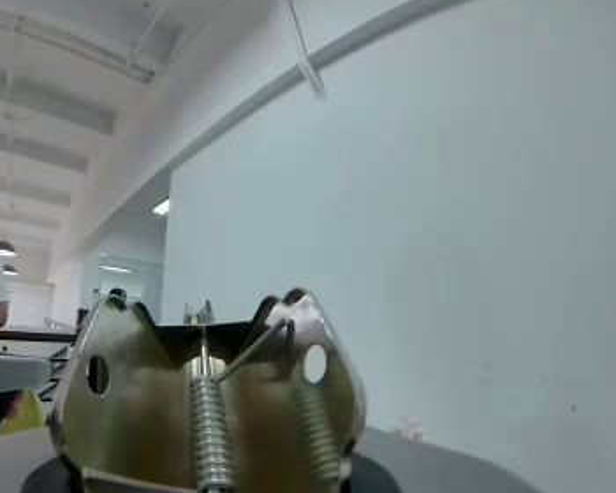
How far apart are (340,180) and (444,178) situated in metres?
0.29

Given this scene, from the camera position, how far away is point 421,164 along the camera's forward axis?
0.71 m

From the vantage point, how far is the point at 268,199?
0.98 metres

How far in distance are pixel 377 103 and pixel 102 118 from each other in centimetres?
322.3

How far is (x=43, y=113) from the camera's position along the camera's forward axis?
1.82 m

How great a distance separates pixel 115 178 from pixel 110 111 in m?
1.13

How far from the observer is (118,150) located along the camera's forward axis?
220.7 cm

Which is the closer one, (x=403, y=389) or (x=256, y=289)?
(x=403, y=389)

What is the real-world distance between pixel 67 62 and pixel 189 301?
274.8 cm

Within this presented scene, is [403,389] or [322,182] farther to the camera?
[322,182]

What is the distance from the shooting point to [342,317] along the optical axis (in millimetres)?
736

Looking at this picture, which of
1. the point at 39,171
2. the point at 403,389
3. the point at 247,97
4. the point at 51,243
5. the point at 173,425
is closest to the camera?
the point at 173,425

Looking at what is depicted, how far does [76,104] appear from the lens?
2.10 metres

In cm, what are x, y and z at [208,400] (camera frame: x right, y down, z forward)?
(-3.5, 6.0, 8.7)

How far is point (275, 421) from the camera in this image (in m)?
0.08

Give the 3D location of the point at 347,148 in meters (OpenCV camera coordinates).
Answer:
(0.130, -0.300, 0.841)

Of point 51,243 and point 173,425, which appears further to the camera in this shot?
point 51,243

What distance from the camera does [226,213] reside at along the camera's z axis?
1096 mm

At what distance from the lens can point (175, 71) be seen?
1.70m

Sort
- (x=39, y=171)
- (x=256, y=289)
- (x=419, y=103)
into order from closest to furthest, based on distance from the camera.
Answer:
(x=419, y=103)
(x=256, y=289)
(x=39, y=171)

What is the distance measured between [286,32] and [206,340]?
4.514 feet

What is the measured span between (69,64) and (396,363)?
11.044 feet

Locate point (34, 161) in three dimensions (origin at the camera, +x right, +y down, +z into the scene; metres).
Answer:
(-3.984, -1.492, 2.553)
